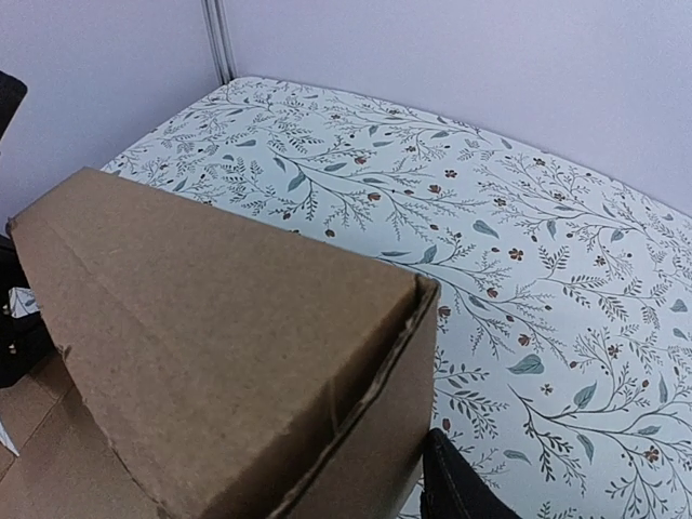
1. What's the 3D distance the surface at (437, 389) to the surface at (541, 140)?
41 cm
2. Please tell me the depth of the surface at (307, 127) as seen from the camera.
53 cm
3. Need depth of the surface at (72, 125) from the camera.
47 cm
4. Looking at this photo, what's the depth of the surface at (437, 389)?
27 cm
